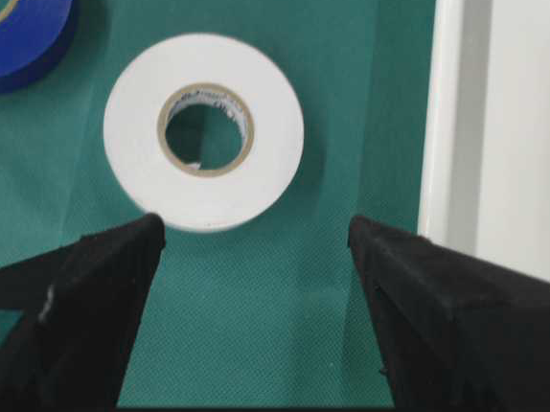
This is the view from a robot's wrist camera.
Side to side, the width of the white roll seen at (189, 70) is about 0.075 metres.
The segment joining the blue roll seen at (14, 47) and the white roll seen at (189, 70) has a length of 0.064 metres.
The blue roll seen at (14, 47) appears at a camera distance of 0.229 metres.
